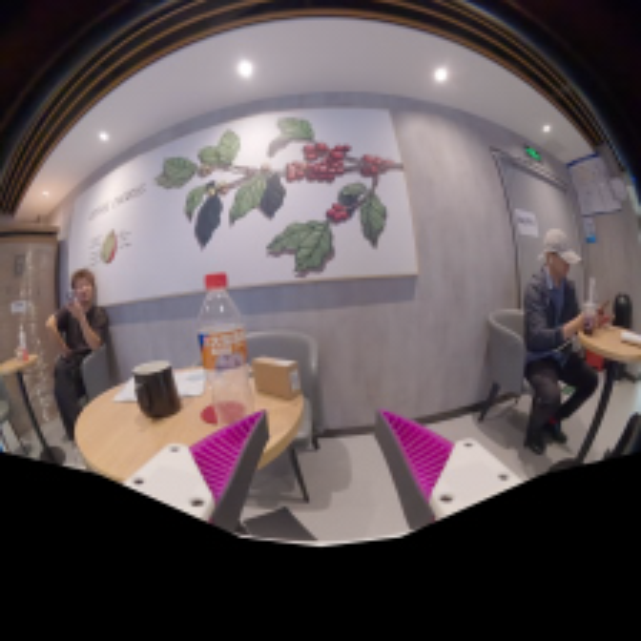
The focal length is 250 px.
### Tell me if the grey chair at <310, 364> is beyond 30 inches from the camera. (yes/no)
yes

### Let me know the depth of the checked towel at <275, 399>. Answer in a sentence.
I don't see any checked towel in this image.

### Where in the image do you see a small tan box, and how far from the camera (in inches)?
<279, 376>, 20 inches

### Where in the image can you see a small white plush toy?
This image doesn't seem to have a small white plush toy in it.

### Find the distance between the leaf mural at <273, 187> and the camera. Answer in a sentence.
The camera is 52 inches from the leaf mural at <273, 187>.

